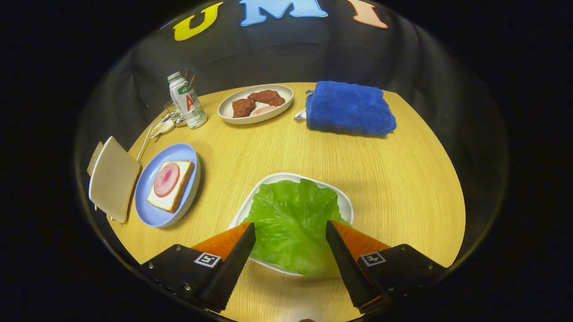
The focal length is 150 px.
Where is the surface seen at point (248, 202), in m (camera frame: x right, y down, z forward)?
(-0.058, 0.056, 0.191)

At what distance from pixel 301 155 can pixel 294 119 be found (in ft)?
0.399

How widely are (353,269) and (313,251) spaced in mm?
70

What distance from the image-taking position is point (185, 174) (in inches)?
8.53

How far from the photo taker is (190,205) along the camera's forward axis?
0.186 metres

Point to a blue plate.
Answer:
(152,215)

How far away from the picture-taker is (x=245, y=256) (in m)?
0.100

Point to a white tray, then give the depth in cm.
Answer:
(346, 206), 17.3 cm

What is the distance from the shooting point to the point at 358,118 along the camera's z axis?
0.235 m

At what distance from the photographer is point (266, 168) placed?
0.780 ft

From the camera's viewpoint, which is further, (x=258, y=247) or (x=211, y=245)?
(x=258, y=247)

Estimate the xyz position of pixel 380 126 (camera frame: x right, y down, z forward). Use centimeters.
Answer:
(16.8, -8.7, 23.0)

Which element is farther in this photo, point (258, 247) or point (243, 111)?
point (243, 111)

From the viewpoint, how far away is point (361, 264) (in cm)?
6.1

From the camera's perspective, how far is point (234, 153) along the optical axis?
0.872 feet

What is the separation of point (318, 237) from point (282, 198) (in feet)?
0.211

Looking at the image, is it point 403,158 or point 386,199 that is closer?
point 386,199

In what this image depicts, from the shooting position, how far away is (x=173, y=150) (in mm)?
256

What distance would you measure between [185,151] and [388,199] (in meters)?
0.389
